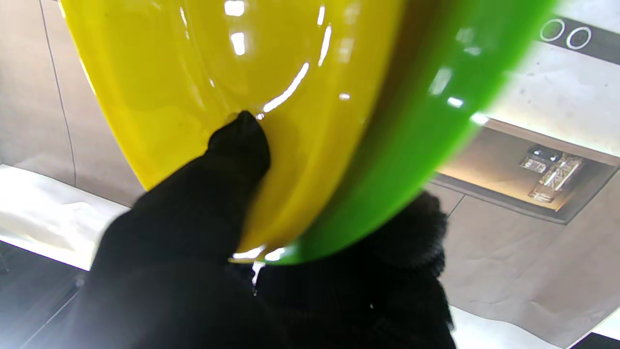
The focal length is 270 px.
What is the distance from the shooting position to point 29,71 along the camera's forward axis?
574 mm

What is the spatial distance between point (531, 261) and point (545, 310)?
161 millimetres

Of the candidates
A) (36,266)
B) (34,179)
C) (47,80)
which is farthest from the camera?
(36,266)

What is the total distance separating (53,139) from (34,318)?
2.507 meters

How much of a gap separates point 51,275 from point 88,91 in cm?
277.5

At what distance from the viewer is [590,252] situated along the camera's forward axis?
52.3 cm

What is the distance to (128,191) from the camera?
694 mm

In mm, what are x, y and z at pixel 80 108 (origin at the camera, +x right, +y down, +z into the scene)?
(-492, -166, 601)

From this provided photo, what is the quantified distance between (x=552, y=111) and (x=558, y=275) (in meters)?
0.366

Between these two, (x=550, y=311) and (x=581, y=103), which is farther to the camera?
(x=550, y=311)

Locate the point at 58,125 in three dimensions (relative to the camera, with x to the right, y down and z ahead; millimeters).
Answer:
(-573, -134, 633)

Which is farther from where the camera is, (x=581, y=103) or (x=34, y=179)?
(x=34, y=179)

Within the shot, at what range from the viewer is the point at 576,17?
1.221 ft

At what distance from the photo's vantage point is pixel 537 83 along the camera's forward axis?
0.419 metres

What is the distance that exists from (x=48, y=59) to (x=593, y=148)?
1.065 meters

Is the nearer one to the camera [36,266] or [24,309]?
[24,309]

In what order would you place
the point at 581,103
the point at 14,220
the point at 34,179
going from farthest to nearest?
the point at 14,220
the point at 34,179
the point at 581,103

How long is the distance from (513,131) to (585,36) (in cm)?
15.6

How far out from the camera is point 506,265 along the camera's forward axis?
22.27 inches

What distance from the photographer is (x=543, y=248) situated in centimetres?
53.3

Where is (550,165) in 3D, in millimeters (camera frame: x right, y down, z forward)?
(455, -27, 464)

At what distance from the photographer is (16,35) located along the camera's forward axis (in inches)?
21.11

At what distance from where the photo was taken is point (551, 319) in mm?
608
